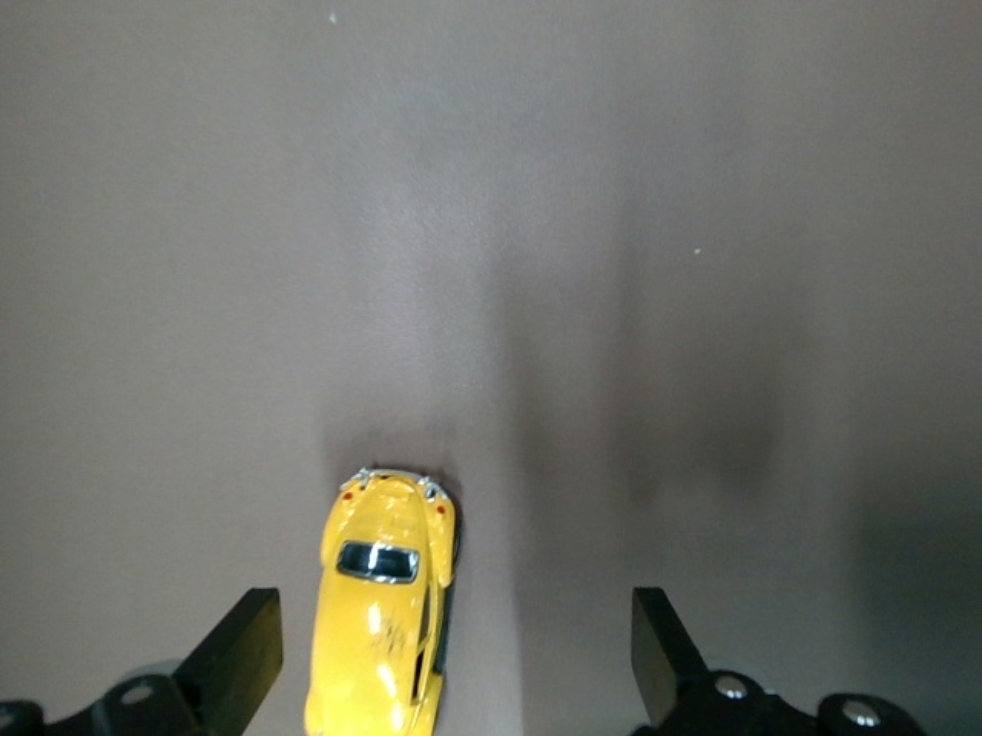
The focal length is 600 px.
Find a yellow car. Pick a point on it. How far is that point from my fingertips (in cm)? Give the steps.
Where the fingertips would meet: pixel (458, 599), depth ≈ 16.4 cm
Yellow car: pixel (390, 543), depth ≈ 19.0 cm
Forward = object depth − fingertip depth = 19.0 − 16.4 = 2.6 cm
Right of the fingertips ≈ -2.3 cm
Down from the fingertips ≈ -0.8 cm
Distance = √(forward² + right² + down²) = √(2.6² + (-2.3)² + (-0.8)²) = 3.6 cm
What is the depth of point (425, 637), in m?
0.194
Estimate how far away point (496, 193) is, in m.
0.204
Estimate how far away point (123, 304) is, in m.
0.219
